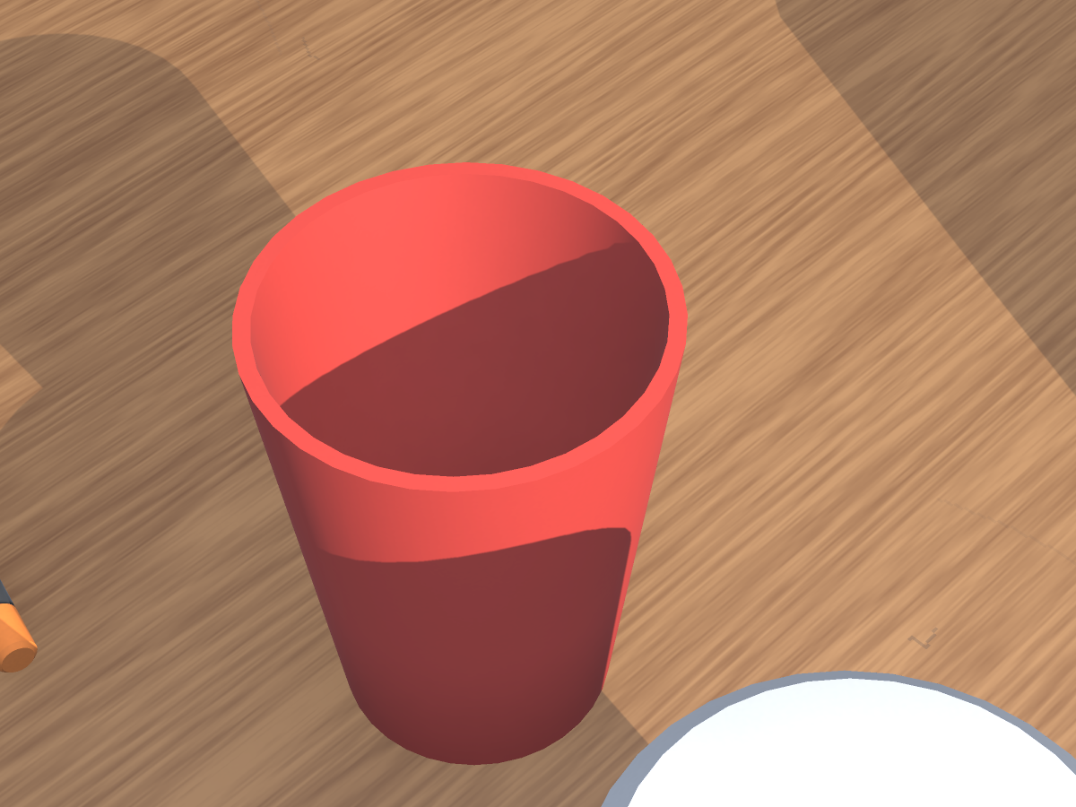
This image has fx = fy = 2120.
The cup — how long is it? Answer in a sentence.
End to end, the cup spans about 10.9 cm.

How wide must the gripper open to fit around the cup? Answer in a sentence.
Side to side, the width of the cup is about 7.0 cm.

Say the depth of the cup. Answer in a sentence.
The cup appears at a camera distance of 40.2 cm.

